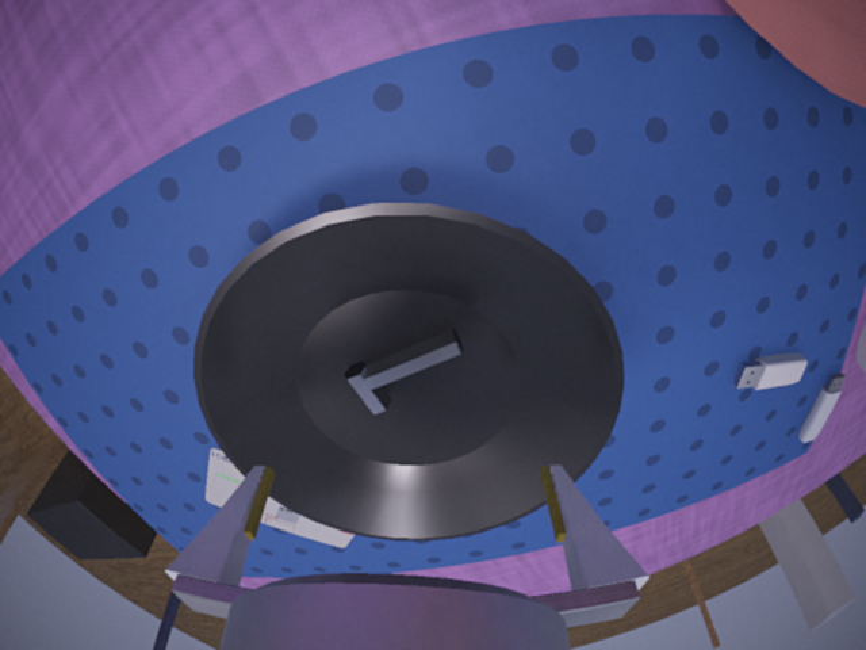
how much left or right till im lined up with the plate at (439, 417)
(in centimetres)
right by 1.2 centimetres

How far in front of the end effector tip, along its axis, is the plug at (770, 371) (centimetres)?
2.9 centimetres

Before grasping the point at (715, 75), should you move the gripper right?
yes

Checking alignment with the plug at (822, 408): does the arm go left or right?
right

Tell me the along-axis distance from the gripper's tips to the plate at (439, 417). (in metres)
0.033 metres

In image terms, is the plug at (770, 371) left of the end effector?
no

